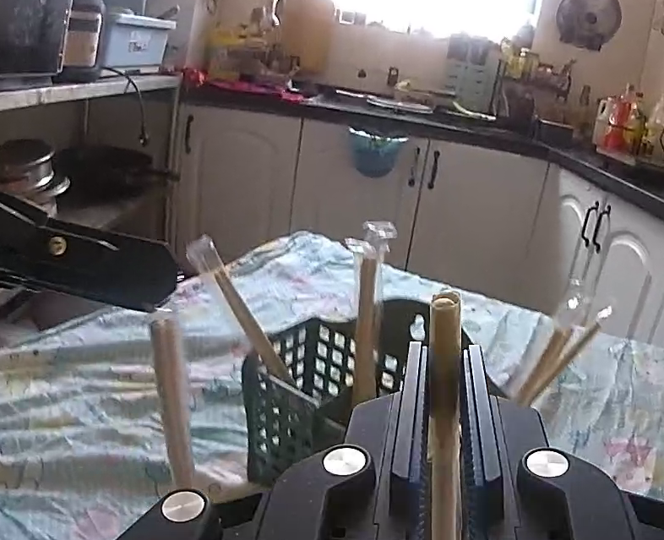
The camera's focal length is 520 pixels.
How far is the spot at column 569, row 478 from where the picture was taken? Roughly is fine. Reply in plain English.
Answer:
It's roughly 7 centimetres from the lens.
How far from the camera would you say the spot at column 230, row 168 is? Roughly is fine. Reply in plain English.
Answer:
It's 168 centimetres away.
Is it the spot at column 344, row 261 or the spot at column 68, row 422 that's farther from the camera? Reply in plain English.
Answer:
The spot at column 344, row 261, it's more distant.
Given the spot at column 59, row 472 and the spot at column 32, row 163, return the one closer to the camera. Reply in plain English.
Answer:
Closer: the spot at column 59, row 472
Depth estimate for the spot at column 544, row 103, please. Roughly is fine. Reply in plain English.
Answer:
It's about 193 centimetres away.
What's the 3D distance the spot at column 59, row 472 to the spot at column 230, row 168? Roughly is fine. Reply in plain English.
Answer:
Somewhere around 143 centimetres.
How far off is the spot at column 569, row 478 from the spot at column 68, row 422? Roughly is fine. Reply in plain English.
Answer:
That's roughly 44 centimetres.
